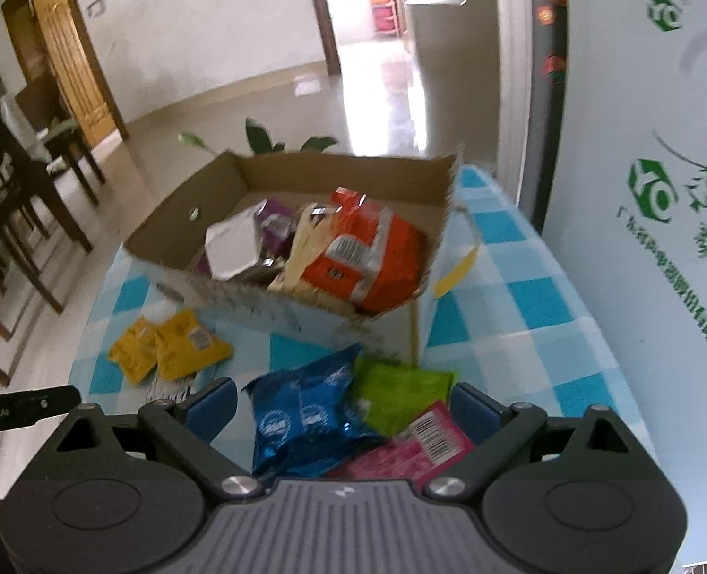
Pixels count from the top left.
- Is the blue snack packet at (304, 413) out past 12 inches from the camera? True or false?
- False
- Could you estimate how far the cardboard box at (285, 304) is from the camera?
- 9.4 inches
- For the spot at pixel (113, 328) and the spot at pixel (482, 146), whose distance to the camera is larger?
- The spot at pixel (482, 146)
